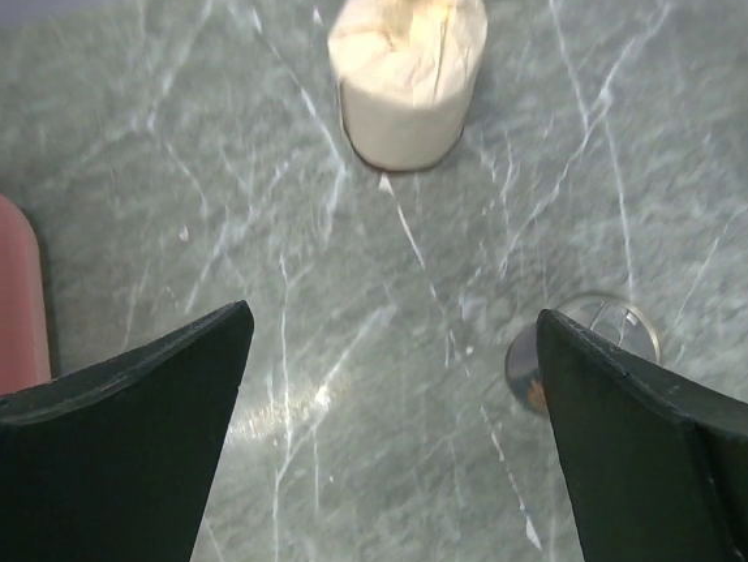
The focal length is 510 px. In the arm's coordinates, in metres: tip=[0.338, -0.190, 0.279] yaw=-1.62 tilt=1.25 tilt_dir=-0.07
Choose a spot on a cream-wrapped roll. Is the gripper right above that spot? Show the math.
Cream-wrapped roll: pixel (408, 30)
Where the gripper would land: (384, 403)
Gap right in the image ≈ 0.009 m
Gap up in the image ≈ 0.241 m
Image right, in the arm's axes = (cos(yaw), sin(yaw)) = (cos(-1.62), sin(-1.62)) = (-0.049, -0.999)
Image up, in the arm's axes = (-sin(yaw), cos(yaw)) = (0.999, -0.049)
Move = gap right × image right + gap up × image up = 0.009 × (-0.049, -0.999) + 0.241 × (0.999, -0.049) = (0.240, -0.021) m
Goal = tip + move = (0.338, -0.190) + (0.240, -0.021) = (0.578, -0.211) m
Distance to move = √(0.240² + (-0.021)²) = 0.241 m
Lined up (within 0.02 m)? 0.241 ≥ 0.02, so no
